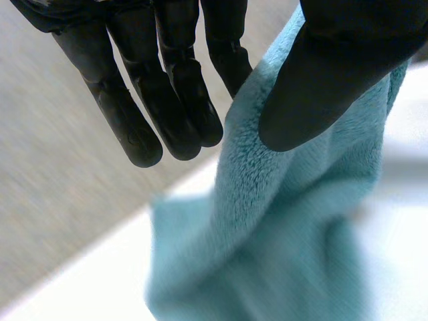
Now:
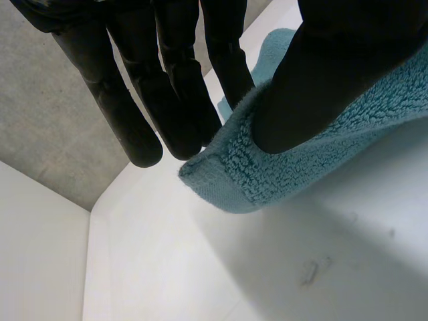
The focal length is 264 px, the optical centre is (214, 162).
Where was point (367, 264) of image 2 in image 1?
out of view
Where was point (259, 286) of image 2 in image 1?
out of view
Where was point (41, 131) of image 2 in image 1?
out of view
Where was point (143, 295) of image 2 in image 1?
out of view
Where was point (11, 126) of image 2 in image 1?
out of view
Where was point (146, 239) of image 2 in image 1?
out of view
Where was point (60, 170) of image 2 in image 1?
out of view
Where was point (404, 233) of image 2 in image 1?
out of view
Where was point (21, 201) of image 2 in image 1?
out of view
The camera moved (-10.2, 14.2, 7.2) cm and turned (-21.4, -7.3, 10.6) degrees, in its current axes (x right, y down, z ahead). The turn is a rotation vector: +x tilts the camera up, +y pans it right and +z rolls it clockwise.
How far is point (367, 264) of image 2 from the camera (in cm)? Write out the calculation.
Same point in image 1: out of view, so can't triangulate
Depth ≈ 15.0 cm
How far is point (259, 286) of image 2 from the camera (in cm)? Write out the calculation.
Same point in image 1: out of view, so can't triangulate
Depth ≈ 19.2 cm
